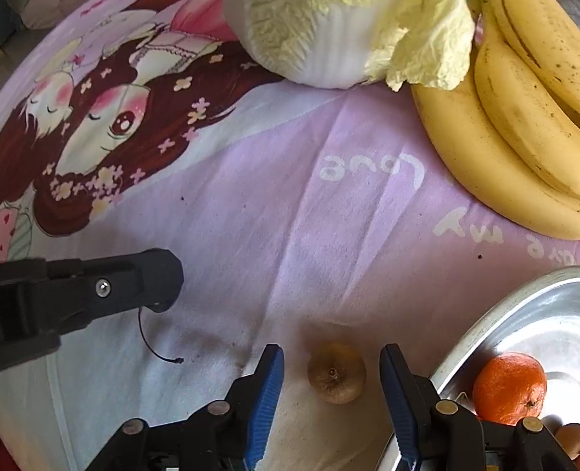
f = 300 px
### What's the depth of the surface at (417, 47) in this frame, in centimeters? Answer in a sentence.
The range from the camera to the surface at (417, 47) is 7.9 centimeters.

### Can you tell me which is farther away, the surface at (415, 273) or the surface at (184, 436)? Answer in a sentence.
Given the surface at (415, 273) and the surface at (184, 436), the farther one from the lens is the surface at (415, 273).

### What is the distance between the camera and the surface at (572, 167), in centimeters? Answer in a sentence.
From where the picture was taken, the surface at (572, 167) is about 9.0 centimeters away.

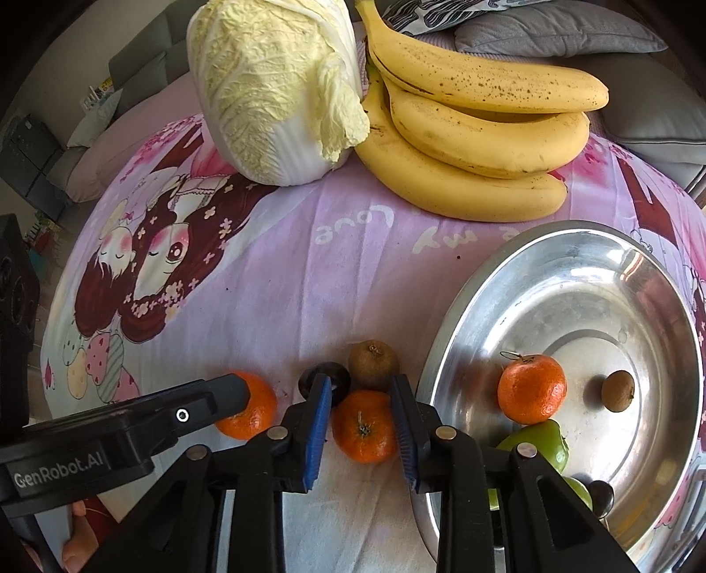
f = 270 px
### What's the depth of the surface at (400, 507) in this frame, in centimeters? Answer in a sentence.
The range from the camera to the surface at (400, 507) is 11.9 centimeters.

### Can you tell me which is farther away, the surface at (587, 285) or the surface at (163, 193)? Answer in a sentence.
Given the surface at (587, 285) and the surface at (163, 193), the farther one from the lens is the surface at (163, 193).

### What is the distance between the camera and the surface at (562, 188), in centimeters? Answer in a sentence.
From where the picture was taken, the surface at (562, 188) is about 14.8 centimeters away.

